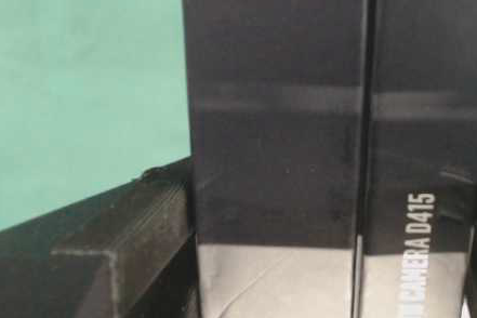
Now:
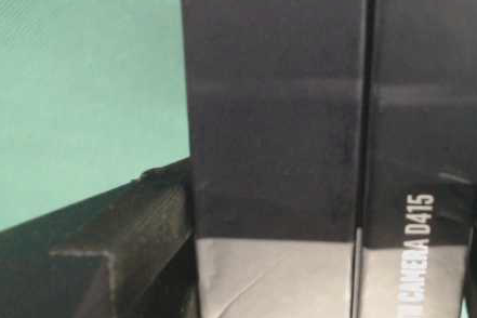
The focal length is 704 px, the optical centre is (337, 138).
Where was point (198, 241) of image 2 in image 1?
moved
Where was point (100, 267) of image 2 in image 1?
on the gripper
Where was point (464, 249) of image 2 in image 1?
moved
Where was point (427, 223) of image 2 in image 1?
moved
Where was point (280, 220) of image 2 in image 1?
moved
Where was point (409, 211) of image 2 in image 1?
moved
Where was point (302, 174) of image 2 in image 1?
moved
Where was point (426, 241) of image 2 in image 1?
moved
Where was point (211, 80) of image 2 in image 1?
moved
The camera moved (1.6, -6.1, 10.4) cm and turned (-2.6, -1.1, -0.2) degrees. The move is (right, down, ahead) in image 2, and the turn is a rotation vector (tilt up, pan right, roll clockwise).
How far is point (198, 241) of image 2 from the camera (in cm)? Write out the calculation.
Same point in image 1: it moved, so can't triangulate
Depth: about 12.9 cm
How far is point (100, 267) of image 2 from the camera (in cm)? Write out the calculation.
Same point in image 1: it moves with the camera, so can't triangulate
Depth: about 9.0 cm
